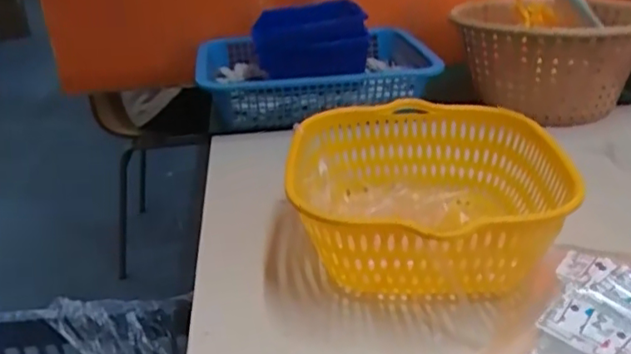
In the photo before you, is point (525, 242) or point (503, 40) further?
point (503, 40)

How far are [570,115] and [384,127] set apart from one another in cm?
26.5

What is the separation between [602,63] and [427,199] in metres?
0.30

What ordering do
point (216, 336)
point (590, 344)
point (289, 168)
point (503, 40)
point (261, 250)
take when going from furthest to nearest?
point (503, 40) → point (261, 250) → point (289, 168) → point (216, 336) → point (590, 344)

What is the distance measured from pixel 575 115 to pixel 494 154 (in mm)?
218

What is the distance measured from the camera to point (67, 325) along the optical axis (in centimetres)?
89.9

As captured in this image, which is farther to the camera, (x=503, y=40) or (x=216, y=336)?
(x=503, y=40)

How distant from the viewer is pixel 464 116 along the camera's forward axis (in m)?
0.53

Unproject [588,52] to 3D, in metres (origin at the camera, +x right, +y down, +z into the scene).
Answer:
(0.292, -0.133, 0.637)

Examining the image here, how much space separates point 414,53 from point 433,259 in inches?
21.07

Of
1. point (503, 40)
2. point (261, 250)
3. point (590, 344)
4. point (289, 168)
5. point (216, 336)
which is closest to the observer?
point (590, 344)

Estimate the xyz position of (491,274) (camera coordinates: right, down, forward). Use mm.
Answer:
(114, 63, 386)

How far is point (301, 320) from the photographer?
0.41 m

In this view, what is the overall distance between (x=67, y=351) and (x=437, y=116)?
705 millimetres

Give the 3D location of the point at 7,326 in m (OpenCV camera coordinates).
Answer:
(-0.466, 0.226, 0.902)

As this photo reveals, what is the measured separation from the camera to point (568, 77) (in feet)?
2.14

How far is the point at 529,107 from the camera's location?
702 mm

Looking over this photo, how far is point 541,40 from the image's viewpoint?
633mm

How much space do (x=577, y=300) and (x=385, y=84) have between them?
0.38 meters

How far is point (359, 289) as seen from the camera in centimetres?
41.1

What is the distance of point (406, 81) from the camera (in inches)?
27.98

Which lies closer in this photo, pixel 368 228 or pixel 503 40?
pixel 368 228

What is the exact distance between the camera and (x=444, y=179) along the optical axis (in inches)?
21.17
